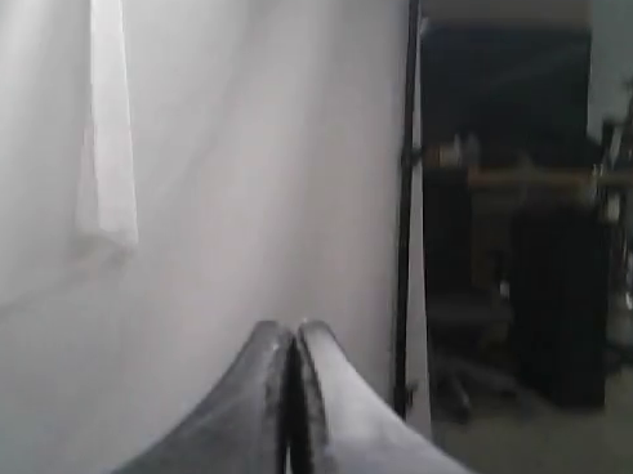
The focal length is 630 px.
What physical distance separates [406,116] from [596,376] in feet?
7.473

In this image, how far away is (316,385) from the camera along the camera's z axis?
90mm

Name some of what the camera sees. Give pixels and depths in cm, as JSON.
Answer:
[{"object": "black stand pole", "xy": [406, 171], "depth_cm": 107.0}]

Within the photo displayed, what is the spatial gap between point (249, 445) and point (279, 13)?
3.263 ft

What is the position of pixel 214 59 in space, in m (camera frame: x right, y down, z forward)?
(-0.159, -0.277, 0.982)

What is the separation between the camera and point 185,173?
3.285 feet

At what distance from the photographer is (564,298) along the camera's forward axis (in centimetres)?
283.5

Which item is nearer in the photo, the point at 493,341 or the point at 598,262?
the point at 598,262

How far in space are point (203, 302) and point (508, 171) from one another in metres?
2.623

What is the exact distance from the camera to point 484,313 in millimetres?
3158

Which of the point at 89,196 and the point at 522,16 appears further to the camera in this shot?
the point at 522,16

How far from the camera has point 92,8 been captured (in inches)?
36.77

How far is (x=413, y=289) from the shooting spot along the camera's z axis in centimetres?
109.6

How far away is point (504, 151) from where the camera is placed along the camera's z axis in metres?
3.332

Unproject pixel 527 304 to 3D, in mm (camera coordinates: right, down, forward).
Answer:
(979, 313, 3033)

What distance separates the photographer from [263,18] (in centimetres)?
98.8

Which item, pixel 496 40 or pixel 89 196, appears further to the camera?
pixel 496 40

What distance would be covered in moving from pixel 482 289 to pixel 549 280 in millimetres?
521
